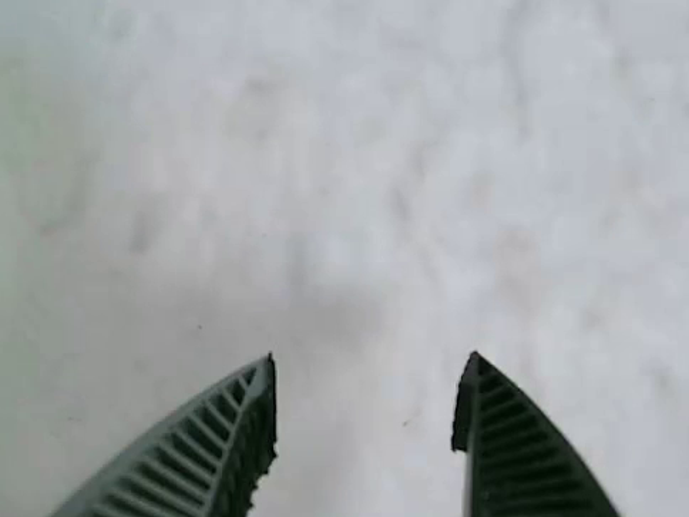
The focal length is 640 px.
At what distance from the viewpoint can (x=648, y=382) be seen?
15.2 centimetres

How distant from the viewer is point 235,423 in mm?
106

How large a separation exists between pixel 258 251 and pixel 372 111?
47mm

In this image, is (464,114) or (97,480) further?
(464,114)

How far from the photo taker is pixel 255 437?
4.29 inches

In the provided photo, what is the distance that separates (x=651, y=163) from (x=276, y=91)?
94mm

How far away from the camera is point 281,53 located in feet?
0.564

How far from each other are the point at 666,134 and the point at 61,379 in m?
0.164

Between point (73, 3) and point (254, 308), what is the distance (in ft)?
0.337

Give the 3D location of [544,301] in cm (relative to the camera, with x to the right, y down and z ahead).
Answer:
(4.8, 1.0, 15.6)

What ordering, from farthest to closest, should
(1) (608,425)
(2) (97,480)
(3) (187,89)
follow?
1. (3) (187,89)
2. (1) (608,425)
3. (2) (97,480)

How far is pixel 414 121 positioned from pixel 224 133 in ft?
0.166

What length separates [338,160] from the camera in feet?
0.546

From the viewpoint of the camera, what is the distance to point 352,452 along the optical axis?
15.7 centimetres

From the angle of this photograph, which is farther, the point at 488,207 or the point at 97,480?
the point at 488,207

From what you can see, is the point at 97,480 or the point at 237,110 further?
the point at 237,110

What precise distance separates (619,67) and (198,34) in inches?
4.29

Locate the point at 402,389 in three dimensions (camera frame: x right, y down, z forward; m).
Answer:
(0.014, 0.032, 0.157)

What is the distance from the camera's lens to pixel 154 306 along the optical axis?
0.550ft

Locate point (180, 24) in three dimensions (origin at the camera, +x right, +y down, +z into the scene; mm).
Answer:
(-45, -64, 176)

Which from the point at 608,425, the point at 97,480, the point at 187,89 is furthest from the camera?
the point at 187,89

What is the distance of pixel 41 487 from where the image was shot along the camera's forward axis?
16.5 cm

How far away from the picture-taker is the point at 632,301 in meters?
0.154
